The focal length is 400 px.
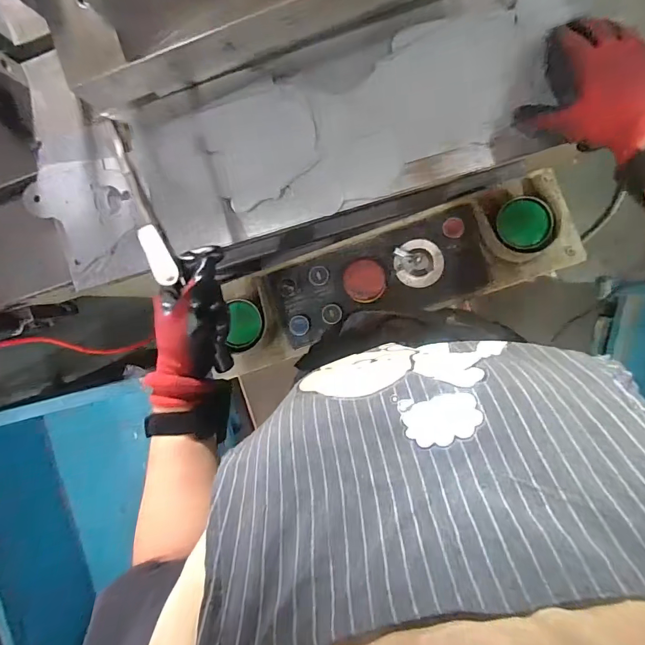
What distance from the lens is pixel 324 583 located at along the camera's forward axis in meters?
0.196

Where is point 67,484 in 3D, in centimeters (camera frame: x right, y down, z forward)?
(-96.4, 61.4, 152.6)

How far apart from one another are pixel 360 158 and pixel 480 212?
0.185 m

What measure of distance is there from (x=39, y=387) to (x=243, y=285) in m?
1.598

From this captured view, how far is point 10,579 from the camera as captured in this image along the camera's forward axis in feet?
4.643

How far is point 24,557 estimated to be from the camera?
144.7cm

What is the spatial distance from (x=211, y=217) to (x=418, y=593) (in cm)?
47.0

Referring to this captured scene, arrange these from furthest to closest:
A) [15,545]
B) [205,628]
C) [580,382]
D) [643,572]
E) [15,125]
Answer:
1. [15,545]
2. [15,125]
3. [580,382]
4. [205,628]
5. [643,572]

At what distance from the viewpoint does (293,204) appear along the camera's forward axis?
1.665ft

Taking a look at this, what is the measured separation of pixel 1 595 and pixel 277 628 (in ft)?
5.898

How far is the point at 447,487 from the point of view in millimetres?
216

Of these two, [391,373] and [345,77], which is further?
[345,77]

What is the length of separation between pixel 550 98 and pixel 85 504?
1.884 meters

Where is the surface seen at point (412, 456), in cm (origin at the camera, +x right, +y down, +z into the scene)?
(5.2, 7.8, 23.4)

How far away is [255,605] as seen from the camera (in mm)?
194

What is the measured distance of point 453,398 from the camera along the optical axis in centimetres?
24.5

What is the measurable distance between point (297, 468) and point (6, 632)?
1817 millimetres

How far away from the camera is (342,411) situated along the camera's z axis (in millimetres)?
262

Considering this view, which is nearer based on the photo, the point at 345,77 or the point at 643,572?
the point at 643,572

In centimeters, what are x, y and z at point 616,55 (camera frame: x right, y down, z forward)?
(27.1, -24.6, 37.1)

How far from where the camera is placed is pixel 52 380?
178.5 centimetres

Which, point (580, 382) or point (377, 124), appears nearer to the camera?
point (580, 382)

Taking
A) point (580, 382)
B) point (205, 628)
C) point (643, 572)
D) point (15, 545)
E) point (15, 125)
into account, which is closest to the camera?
point (643, 572)
